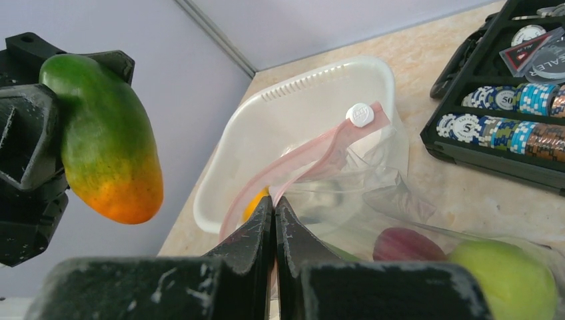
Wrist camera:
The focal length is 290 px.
By my estimate, the surface at (203, 33) is 923 mm from the camera.
The distance from the surface at (304, 13) to the surface at (192, 101) is 423 mm.
In camera coordinates, the surface at (482, 80) has a depth of 391 mm.
The surface at (203, 33) and the surface at (28, 219) sit about 794 mm from each other.
